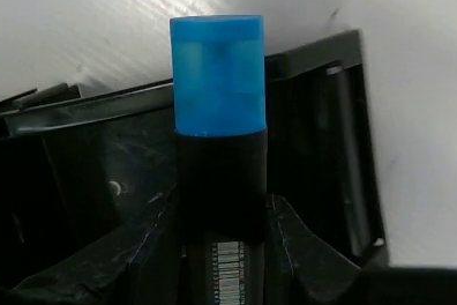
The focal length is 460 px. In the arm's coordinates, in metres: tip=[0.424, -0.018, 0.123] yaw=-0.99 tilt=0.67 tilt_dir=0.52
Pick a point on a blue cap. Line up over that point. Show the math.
Blue cap: pixel (217, 50)
Going straight down, the gripper lands at: (223, 200)
Error right in the picture ≈ -0.002 m
Error up in the picture ≈ 0.048 m
Picture right, in the arm's axes = (cos(yaw), sin(yaw)) = (cos(-0.99), sin(-0.99)) = (0.549, -0.836)
Picture up, in the arm's axes = (-sin(yaw), cos(yaw)) = (0.836, 0.549)
Move = error right * picture right + error up * picture up = -0.002 * (0.549, -0.836) + 0.048 * (0.836, 0.549) = (0.039, 0.028) m
New position = tip + move = (0.424, -0.018) + (0.039, 0.028) = (0.463, 0.010) m
Distance to move = sqrt(0.039^2 + 0.028^2) = 0.048 m
Lined up before the move (within 0.02 m)? 0.048 >= 0.02, so no
